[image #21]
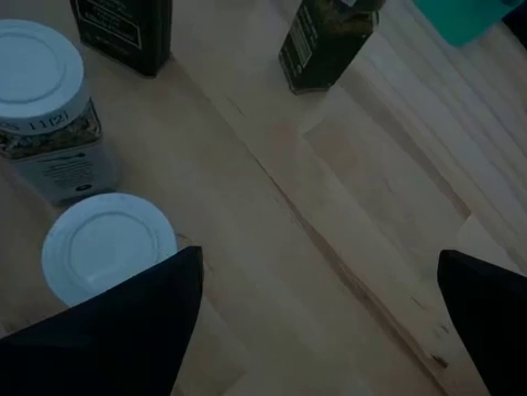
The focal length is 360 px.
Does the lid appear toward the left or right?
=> left
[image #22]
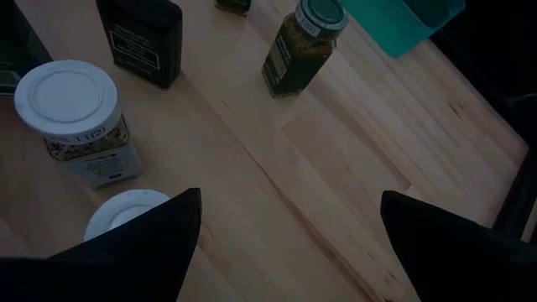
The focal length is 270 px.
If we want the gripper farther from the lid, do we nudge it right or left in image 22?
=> right
